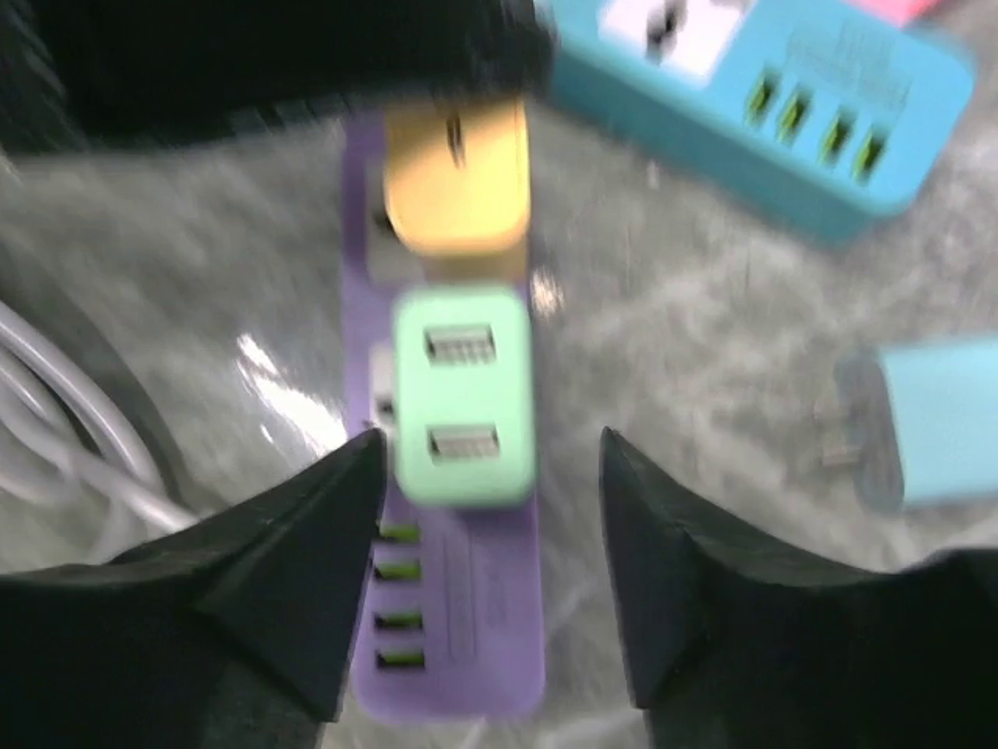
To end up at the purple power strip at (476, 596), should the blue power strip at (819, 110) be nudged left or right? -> left
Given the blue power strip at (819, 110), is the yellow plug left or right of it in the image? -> left
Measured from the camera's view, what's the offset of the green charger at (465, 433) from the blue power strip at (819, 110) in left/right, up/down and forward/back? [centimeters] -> 8.9 cm to the left, 7.9 cm down, 4.7 cm back
